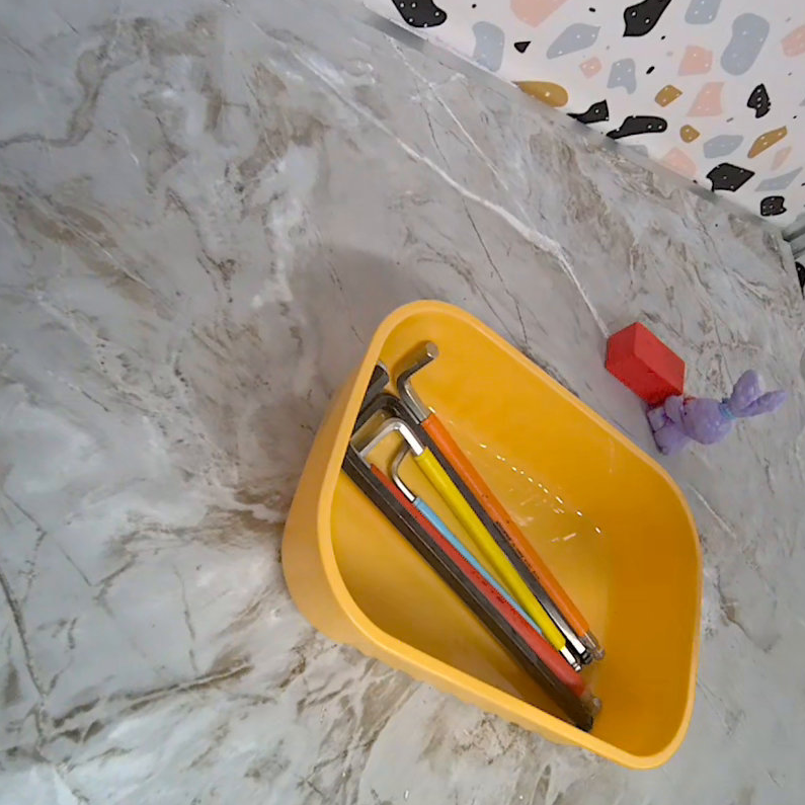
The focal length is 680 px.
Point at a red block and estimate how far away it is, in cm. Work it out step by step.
Location: (643, 363)
Edge pixels: (611, 335), (677, 394)
Span in the image = sqrt((677 - 611)^2 + (394 - 335)^2) = 89 px
Physical span: about 6.4 cm
Depth = focal length * physical span / span in the image = 680 * 6.4 / 89 = 48.9 cm
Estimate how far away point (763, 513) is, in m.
0.594
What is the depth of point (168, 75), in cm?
34.3
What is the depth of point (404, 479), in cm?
36.6
